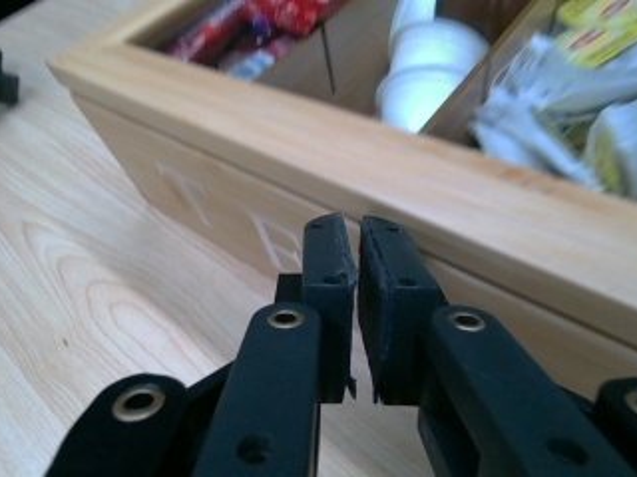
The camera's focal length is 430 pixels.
Q: What's the distance to the spot at pixel column 170, row 132 from the camera position? Round it.
A: Roughly 14 cm from the viewpoint.
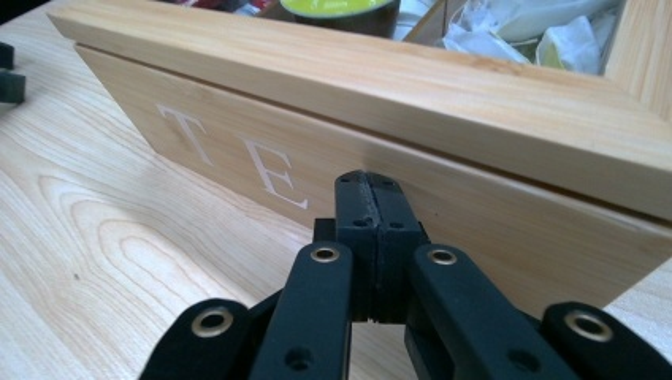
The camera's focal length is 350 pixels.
Q: What's the distance to the spot at pixel column 227, row 309 from the camera position? Round it.
A: Roughly 6 cm from the viewpoint.
